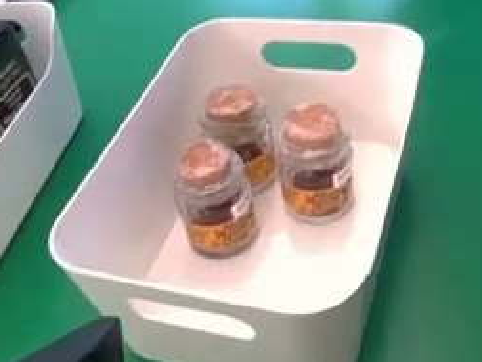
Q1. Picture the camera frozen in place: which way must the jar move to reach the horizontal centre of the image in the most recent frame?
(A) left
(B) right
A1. (A)

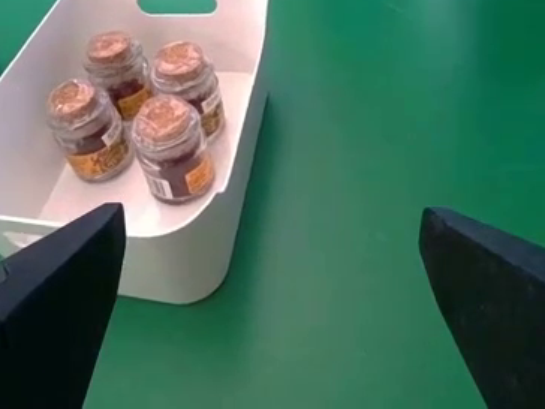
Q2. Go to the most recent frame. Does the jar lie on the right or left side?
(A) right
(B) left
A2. (B)

